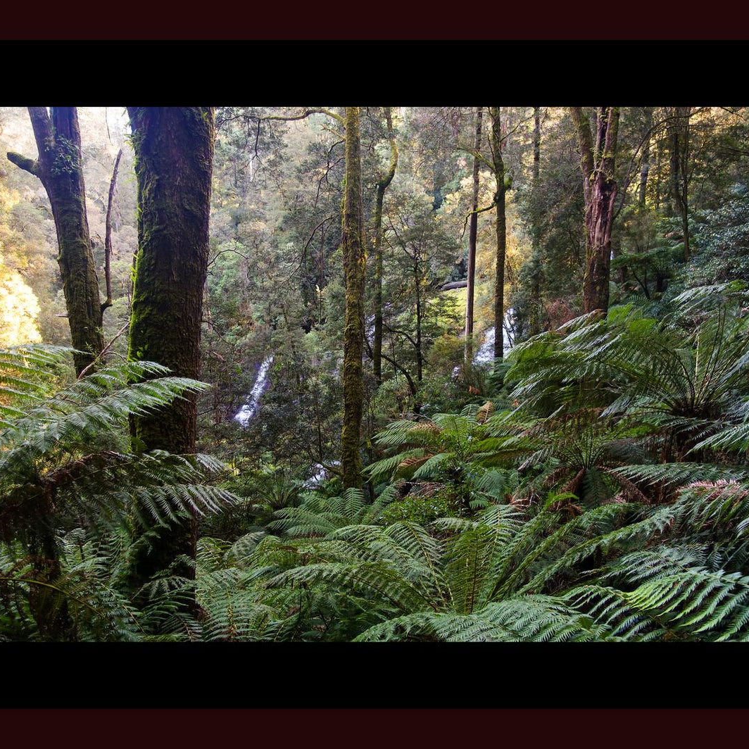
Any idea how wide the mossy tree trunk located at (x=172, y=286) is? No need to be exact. That'd be about 2 ft.
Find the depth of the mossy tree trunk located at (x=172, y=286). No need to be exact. I'd say 15 ft.
